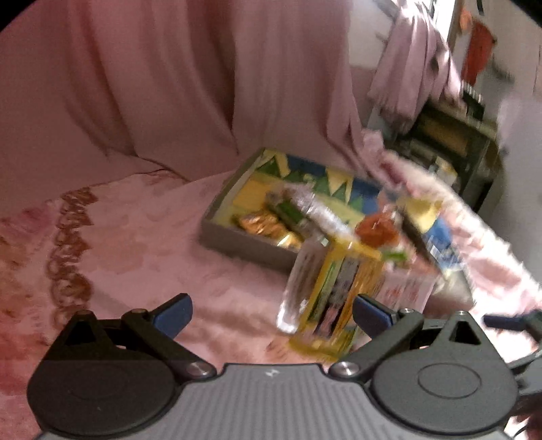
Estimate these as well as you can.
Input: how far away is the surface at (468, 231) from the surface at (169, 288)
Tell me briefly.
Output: About 50.3 cm, straight-line.
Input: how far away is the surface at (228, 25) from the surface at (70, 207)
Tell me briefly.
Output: About 37.6 cm, straight-line.
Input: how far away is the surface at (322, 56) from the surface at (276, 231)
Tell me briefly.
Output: About 40.7 cm, straight-line.
